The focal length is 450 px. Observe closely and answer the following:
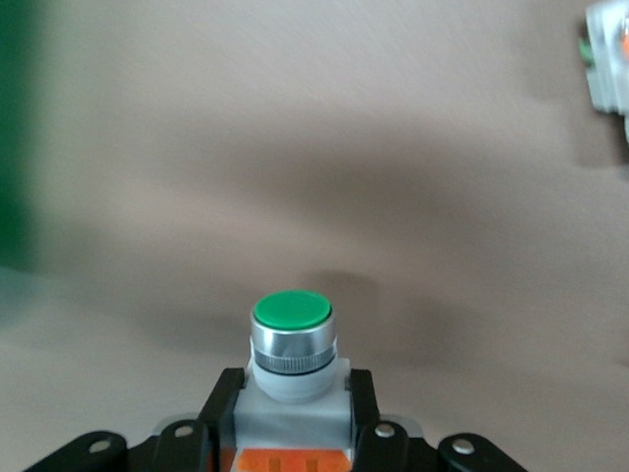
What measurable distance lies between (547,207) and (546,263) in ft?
0.081

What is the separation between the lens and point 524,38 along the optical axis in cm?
15.8

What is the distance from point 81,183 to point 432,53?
0.155 meters

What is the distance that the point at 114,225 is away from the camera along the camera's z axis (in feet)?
0.652

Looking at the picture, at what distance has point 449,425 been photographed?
220 millimetres

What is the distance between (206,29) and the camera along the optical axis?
0.547 feet

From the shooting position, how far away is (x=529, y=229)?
0.598ft

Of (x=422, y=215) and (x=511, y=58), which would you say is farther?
(x=422, y=215)

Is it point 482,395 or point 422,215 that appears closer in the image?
point 422,215

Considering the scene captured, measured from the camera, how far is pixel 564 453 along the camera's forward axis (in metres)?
0.220

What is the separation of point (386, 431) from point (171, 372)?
0.465 feet

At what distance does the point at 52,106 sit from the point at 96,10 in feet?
0.141

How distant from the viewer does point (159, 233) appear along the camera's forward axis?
19.8cm

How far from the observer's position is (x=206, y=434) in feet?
0.389

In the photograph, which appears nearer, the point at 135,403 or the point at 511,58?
the point at 511,58

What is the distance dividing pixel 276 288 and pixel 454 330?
0.273 ft

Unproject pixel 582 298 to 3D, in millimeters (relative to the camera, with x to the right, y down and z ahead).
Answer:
(117, 27, 191)

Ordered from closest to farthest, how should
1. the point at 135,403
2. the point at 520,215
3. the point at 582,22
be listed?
1. the point at 582,22
2. the point at 520,215
3. the point at 135,403

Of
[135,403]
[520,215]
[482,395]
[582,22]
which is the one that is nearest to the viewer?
[582,22]

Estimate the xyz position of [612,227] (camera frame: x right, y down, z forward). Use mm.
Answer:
(122, -4, 179)

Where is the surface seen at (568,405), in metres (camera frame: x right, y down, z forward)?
(0.121, 0.081, 0.210)

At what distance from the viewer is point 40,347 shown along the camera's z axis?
0.226 m

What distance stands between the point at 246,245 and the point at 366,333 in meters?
0.068
